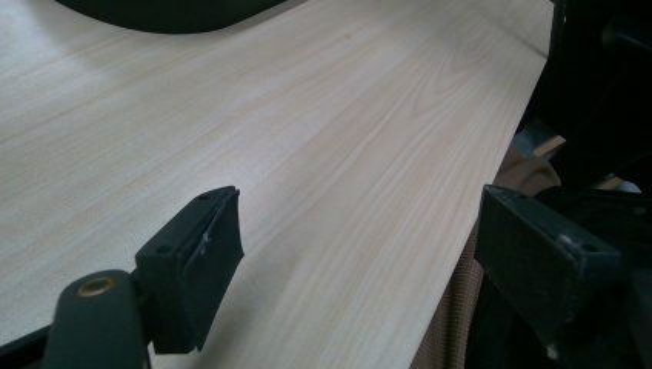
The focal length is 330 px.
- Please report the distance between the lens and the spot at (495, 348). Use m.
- Its depth is about 0.226 meters.
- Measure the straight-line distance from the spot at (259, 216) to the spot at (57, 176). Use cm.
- Roughly 8.4 centimeters in a straight line.
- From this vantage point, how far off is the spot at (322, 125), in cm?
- About 20.1 centimeters from the camera.
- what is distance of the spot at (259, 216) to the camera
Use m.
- I'd estimate 0.158 meters.
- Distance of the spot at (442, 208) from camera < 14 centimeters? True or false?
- false
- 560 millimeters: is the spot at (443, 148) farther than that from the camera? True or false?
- false
